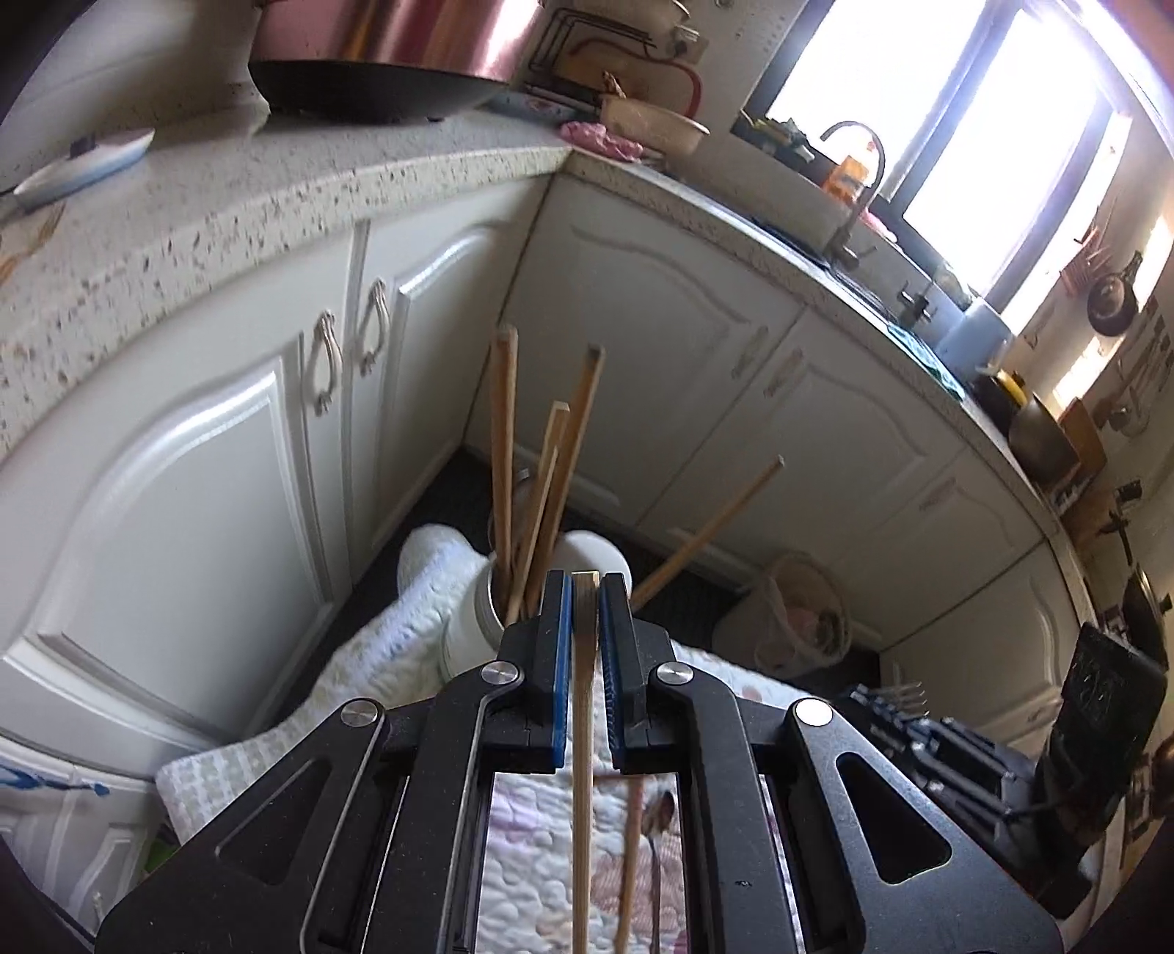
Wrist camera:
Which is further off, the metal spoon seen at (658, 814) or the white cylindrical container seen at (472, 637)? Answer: the metal spoon
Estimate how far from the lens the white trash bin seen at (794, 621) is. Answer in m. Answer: about 0.912 m
